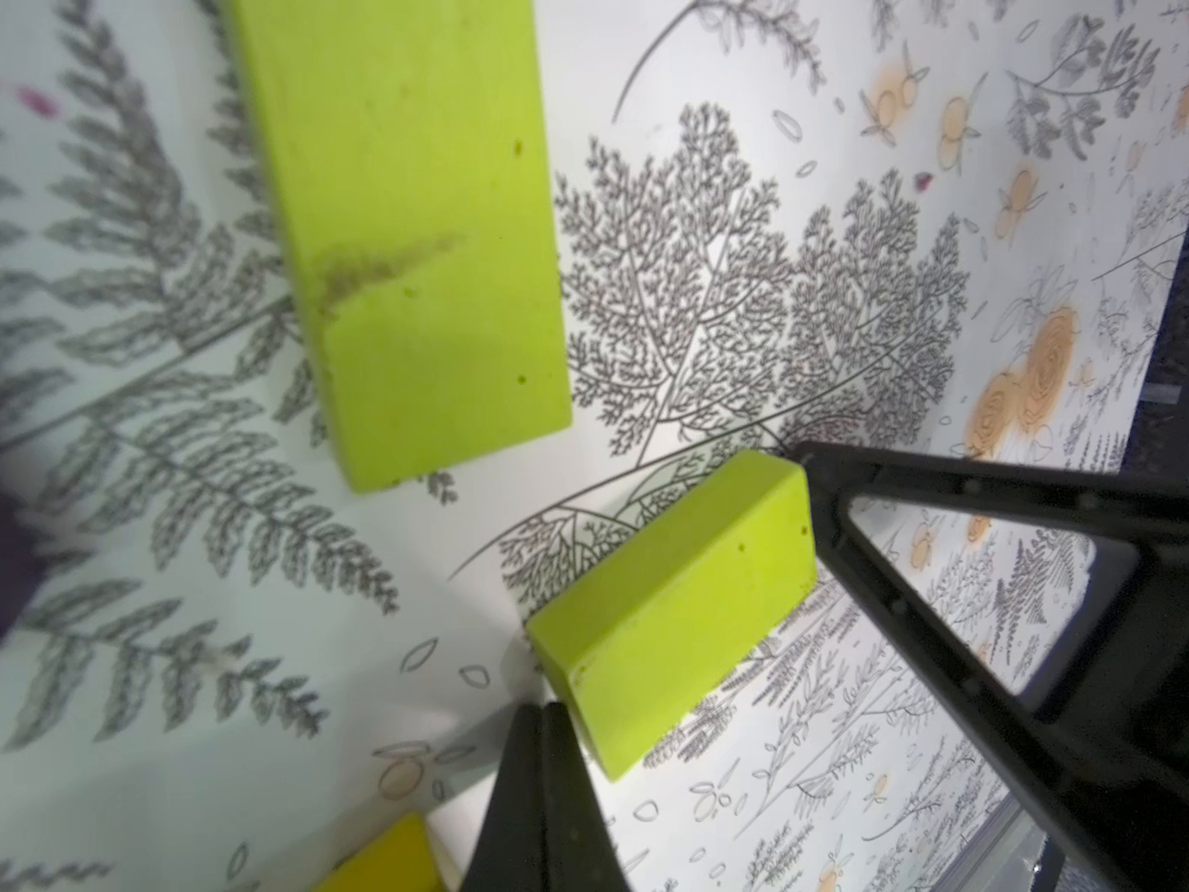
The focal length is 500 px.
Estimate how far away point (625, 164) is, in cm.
8.0
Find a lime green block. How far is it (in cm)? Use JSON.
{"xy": [394, 94], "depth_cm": 4.9}
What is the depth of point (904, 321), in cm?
13.1
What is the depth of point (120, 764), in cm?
6.3
